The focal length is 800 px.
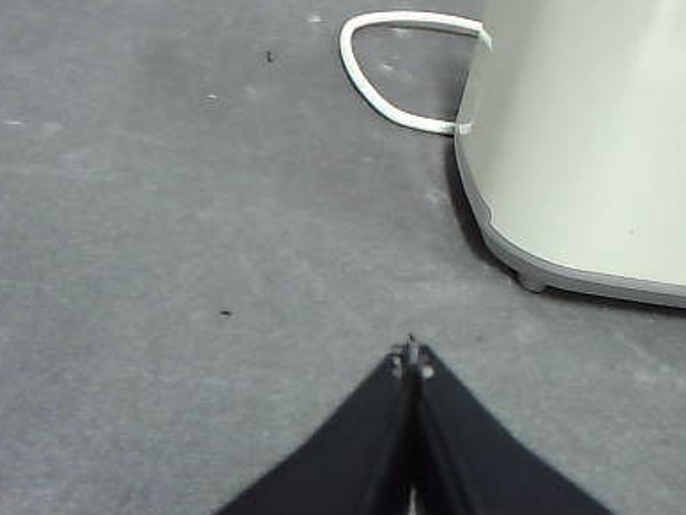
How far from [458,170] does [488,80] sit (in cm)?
5.6

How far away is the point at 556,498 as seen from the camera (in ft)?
0.28

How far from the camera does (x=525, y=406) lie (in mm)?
301

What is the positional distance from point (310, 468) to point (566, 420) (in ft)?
0.74

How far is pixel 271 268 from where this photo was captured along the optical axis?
0.35 m

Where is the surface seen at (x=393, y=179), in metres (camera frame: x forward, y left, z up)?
(0.418, -0.026, 0.041)

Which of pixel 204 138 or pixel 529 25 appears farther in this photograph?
pixel 204 138

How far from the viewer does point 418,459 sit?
11.3 centimetres

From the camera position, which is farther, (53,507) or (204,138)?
(204,138)

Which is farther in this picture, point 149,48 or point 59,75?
point 149,48

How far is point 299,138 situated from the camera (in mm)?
439

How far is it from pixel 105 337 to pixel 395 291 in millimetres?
117

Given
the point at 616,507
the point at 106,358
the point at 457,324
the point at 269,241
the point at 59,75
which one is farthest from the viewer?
the point at 59,75

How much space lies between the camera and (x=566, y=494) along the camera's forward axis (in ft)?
0.28

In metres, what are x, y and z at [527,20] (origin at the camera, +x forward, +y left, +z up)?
(0.313, -0.074, 0.095)

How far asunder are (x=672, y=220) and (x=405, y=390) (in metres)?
0.24

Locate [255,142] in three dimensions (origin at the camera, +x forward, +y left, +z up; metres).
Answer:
(0.428, 0.046, 0.061)

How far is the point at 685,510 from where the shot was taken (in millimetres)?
272

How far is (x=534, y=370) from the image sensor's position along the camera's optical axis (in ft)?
1.04

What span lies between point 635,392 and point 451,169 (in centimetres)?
16.8

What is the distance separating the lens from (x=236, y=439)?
274 millimetres

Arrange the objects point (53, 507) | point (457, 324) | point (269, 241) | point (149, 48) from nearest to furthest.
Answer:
point (53, 507) < point (457, 324) < point (269, 241) < point (149, 48)

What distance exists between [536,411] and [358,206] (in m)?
0.14
